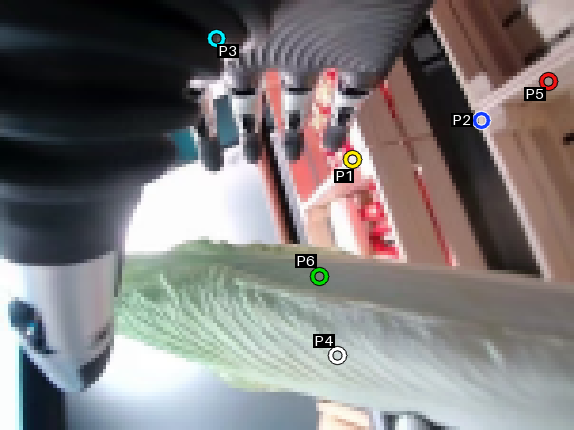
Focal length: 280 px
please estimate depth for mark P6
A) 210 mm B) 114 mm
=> B)
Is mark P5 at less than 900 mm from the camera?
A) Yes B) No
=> A)
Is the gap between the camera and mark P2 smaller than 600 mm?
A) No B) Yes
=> B)
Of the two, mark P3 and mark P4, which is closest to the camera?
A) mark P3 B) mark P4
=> A)
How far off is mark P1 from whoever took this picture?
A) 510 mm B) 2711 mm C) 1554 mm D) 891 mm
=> A)
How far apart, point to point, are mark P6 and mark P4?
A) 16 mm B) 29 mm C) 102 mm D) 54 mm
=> B)
